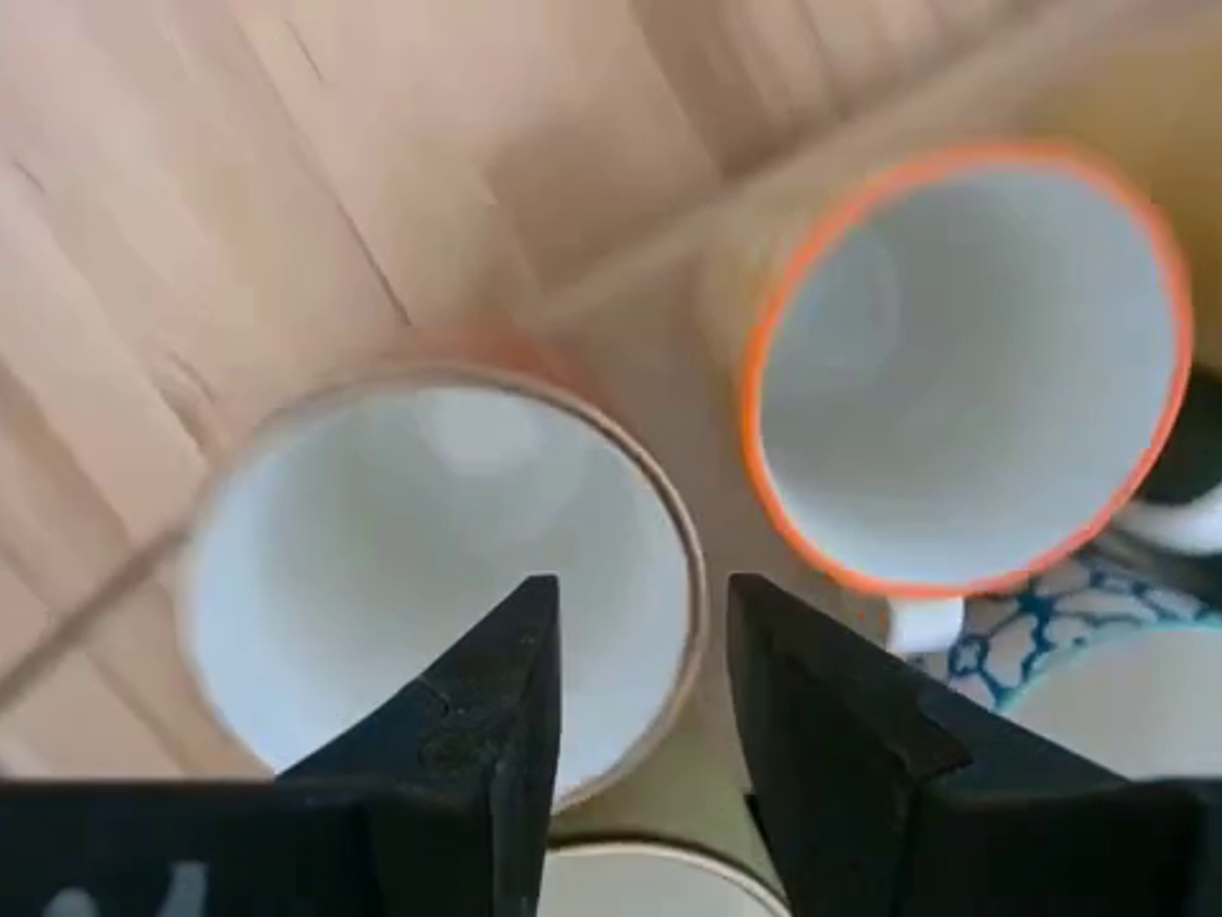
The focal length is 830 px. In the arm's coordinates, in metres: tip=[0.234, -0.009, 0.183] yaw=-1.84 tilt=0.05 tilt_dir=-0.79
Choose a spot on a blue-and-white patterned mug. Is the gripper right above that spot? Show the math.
Blue-and-white patterned mug: pixel (1157, 686)
Spot straight below the gripper: (600, 373)
Offset right in the image ≈ 0.117 m
Offset up in the image ≈ -0.050 m
Image right, in the arm's axes = (cos(yaw), sin(yaw)) = (cos(-1.84), sin(-1.84)) = (-0.266, -0.964)
Image up, in the arm's axes = (-sin(yaw), cos(yaw)) = (0.964, -0.266)
Move = offset right × image right + offset up × image up = 0.117 × (-0.266, -0.964) + (-0.050) × (0.964, -0.266) = (-0.079, -0.099) m
Target = tip + move = (0.234, -0.009) + (-0.079, -0.099) = (0.155, -0.108) m
Length of the move = √((-0.079)² + (-0.099)²) = 0.127 m
Lined up (within 0.02 m)? 0.127 ≥ 0.02, so no
